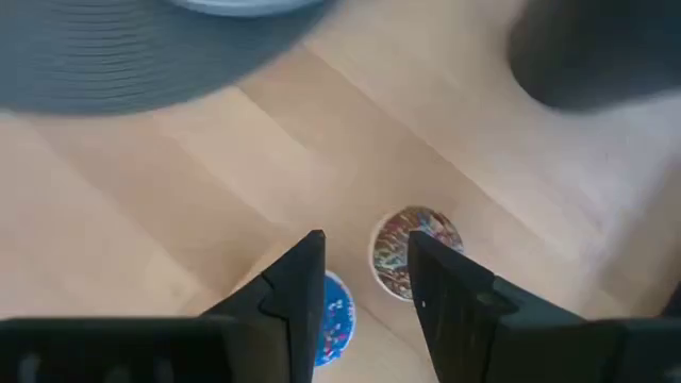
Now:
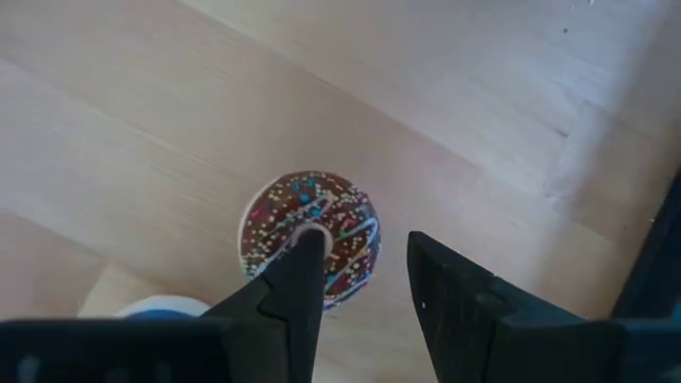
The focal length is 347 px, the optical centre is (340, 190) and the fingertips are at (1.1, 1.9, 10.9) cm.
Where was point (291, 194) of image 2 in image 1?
[414, 217]
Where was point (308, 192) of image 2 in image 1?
[425, 218]
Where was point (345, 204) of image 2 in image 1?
[446, 231]
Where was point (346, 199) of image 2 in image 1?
[447, 228]
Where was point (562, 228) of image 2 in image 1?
[591, 291]
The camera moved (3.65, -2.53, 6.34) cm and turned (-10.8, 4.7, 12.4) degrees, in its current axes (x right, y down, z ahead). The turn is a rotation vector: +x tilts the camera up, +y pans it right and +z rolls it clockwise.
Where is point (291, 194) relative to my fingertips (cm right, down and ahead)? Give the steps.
In image 1: (414, 217)
Lens distortion: small
Without the rotation = (414, 217) rotated by (10.8, -4.7, -12.4) degrees = (382, 139)
Disparity in x = 382 - 291 = 91 px
Pixels from centre = 382 - 340 = 42 px
Depth = (focal length * move right - pixels from centre * move ahead) / disparity = (347 * 3.65 - 42 * 6.34) / 91 = (1266.55 - 266.28) / 91 = 1000.27 / 91 = 11.0 cm
Right of the camera = (x - centre x) * depth / focal length = (291 - 340) * 11.0 / 347 = -1.6 cm
Down from the camera = (y - centre y) * depth / focal length = (194 - 190) * 11.0 / 347 = 0.1 cm
From the fingertips = (right, down, depth) - fingertips = (-1.6, 0.1, 11.0) - (1.1, 1.9, 10.9) = (-2.7, -1.8, 0.1) cm
Between the fingers? maybe
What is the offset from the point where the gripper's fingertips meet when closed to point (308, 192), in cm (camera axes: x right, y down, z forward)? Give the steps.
In image 1: (425, 218)
Lens distortion: small
Without the rotation = (425, 218) rotated by (10.8, -4.7, -12.4) degrees = (393, 137)
Disparity in x = 393 - 308 = 85 px
Pixels from centre = 393 - 340 = 53 px
Depth = (focal length * move right - pixels from centre * move ahead) / disparity = (347 * 3.65 - 53 * 6.34) / 85 = (1266.55 - 336.02) / 85 = 930.53 / 85 = 10.9 cm
Right of the camera = (x - centre x) * depth / focal length = (308 - 340) * 10.9 / 347 = -1.0 cm
Down from the camera = (y - centre y) * depth / focal length = (192 - 190) * 10.9 / 347 = 0.1 cm
From the fingertips = (right, down, depth) - fingertips = (-1.0, 0.1, 10.9) - (1.1, 1.9, 10.9) = (-2.1, -1.8, 0.0) cm
Between the fingers? maybe
